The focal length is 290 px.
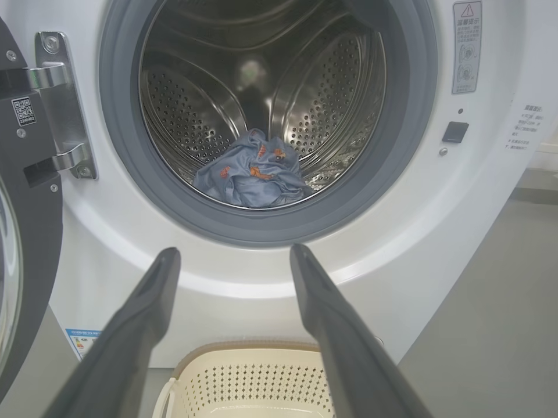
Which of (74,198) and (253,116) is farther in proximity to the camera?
(253,116)

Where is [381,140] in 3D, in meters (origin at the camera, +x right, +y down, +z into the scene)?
(0.114, -0.076, 0.336)

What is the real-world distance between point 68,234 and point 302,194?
0.31 meters

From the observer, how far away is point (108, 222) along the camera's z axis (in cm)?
31.9

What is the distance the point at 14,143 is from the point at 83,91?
0.08 meters

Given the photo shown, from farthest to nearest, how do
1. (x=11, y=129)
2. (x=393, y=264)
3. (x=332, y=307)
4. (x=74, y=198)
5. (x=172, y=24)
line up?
1. (x=172, y=24)
2. (x=393, y=264)
3. (x=74, y=198)
4. (x=11, y=129)
5. (x=332, y=307)

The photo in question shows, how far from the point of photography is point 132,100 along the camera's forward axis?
26.5 cm

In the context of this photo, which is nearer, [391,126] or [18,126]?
[18,126]

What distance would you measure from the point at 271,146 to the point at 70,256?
1.037ft

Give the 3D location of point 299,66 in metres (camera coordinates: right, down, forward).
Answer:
(0.040, -0.284, 0.586)

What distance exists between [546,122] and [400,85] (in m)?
0.16

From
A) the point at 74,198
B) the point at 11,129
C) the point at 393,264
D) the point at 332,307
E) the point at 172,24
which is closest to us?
the point at 332,307

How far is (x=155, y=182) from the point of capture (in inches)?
12.09

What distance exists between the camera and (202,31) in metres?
0.53

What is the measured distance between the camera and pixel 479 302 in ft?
2.56

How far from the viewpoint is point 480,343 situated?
0.67 m

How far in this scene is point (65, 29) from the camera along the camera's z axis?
0.22 m

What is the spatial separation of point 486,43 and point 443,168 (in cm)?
12.4

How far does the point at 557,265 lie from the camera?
3.224 feet

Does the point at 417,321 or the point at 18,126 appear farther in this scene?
the point at 417,321

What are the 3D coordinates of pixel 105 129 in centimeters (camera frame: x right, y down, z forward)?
(-17.5, -8.2, 27.0)

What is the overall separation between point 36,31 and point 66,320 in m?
0.38

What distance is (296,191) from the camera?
0.43m
